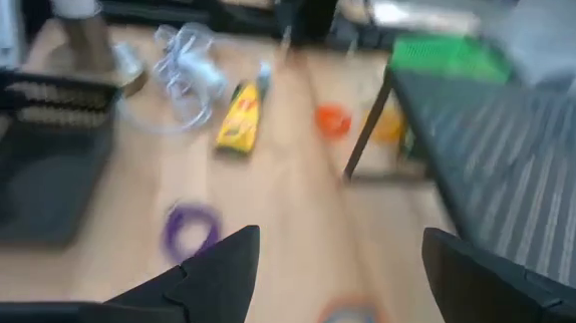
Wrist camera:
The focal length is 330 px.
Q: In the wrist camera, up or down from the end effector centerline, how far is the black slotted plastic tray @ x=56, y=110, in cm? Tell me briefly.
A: Target offset 1.2 centimeters up.
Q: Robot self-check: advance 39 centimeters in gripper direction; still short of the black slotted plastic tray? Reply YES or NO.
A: NO.
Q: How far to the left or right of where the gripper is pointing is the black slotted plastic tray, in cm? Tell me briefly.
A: That's 25.9 centimeters to the left.
